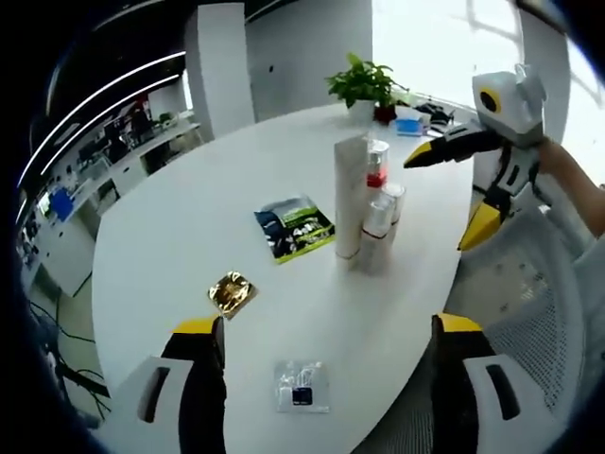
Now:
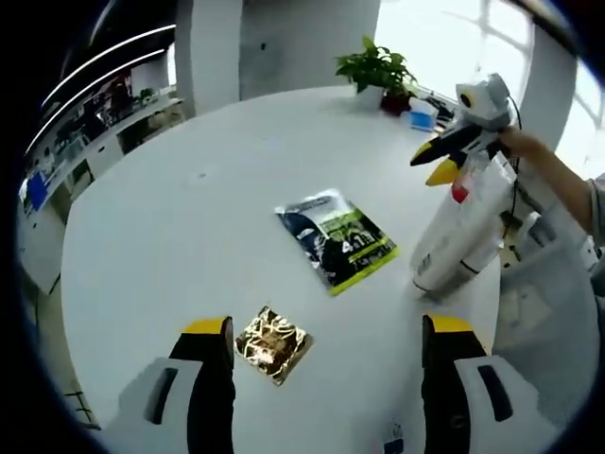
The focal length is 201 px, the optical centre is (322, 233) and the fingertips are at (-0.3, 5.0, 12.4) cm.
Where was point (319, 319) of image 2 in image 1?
[267, 279]
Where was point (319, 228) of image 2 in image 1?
[281, 220]
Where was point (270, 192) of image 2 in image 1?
[252, 198]
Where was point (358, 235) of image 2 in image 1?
[308, 224]
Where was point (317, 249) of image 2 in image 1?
[275, 234]
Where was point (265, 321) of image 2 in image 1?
[227, 278]
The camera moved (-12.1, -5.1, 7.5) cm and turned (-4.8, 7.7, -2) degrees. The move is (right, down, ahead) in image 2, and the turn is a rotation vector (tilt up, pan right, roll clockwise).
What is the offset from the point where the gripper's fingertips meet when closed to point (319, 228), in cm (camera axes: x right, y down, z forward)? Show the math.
In image 1: (281, 220)
Lens distortion: small
Without the rotation = (281, 220) rotated by (4.8, -7.7, 2) degrees = (252, 200)
Disparity in x = 252 - 319 = -67 px
Pixels from centre = 252 - 322 = -70 px
Depth = (focal length * move right - pixels from centre * move ahead) / disparity = (201 * (-12.1) - (-70) * 7.5) / (-67) = (-2432.1 - (-525)) / (-67) = -1907.1 / (-67) = 28.5 cm
Right of the camera = (x - centre x) * depth / focal length = (319 - 322) * 28.5 / 201 = -0.4 cm
Down from the camera = (y - centre y) * depth / focal length = (228 - 233) * 28.5 / 201 = -0.7 cm
Offset = (right, down, depth) - fingertips = (-0.4, -0.7, 28.5) - (-0.3, 5.0, 12.4) = (-0.1, -5.7, 16.1) cm
Between the fingers? no
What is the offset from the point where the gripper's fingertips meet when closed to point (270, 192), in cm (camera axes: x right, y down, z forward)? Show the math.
In image 1: (252, 198)
Lens distortion: small
Without the rotation = (252, 198) rotated by (4.8, -7.7, 2) degrees = (220, 175)
Disparity in x = 220 - 270 = -50 px
Pixels from centre = 220 - 322 = -102 px
Depth = (focal length * move right - pixels from centre * move ahead) / disparity = (201 * (-12.1) - (-102) * 7.5) / (-50) = (-2432.1 - (-765)) / (-50) = -1667.1 / (-50) = 33.3 cm
Right of the camera ~ -8.8 cm
Down from the camera ~ -7.0 cm
Offset = (right, down, depth) - fingertips = (-8.8, -7.0, 33.3) - (-0.3, 5.0, 12.4) = (-8.5, -12.0, 20.9) cm
Between the fingers? no
